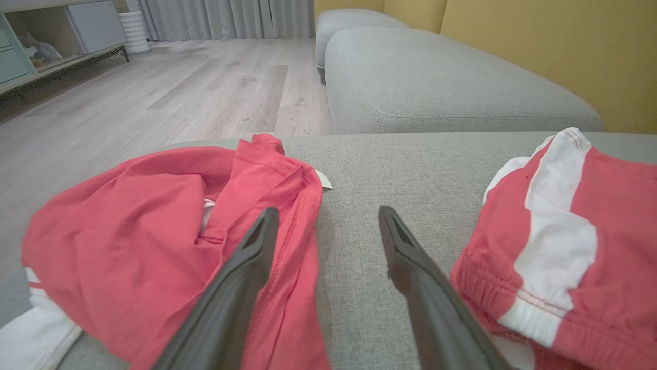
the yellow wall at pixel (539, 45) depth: 72.2 cm.
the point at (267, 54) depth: 239.3 cm.
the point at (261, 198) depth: 17.8 cm.
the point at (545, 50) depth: 70.6 cm.
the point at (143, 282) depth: 12.9 cm.
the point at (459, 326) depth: 5.8 cm.
